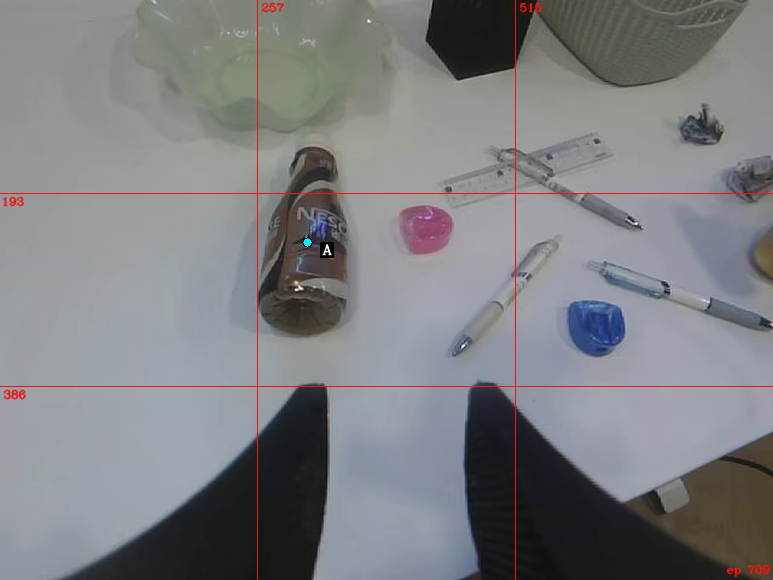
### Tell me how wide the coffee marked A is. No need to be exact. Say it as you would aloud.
Two inches.

